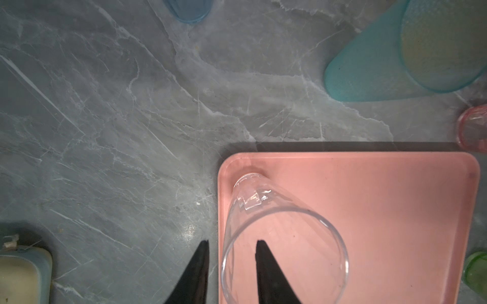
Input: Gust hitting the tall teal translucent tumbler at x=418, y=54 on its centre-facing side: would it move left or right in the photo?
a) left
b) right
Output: b) right
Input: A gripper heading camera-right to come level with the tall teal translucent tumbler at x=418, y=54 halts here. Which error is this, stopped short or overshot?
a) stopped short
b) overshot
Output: a) stopped short
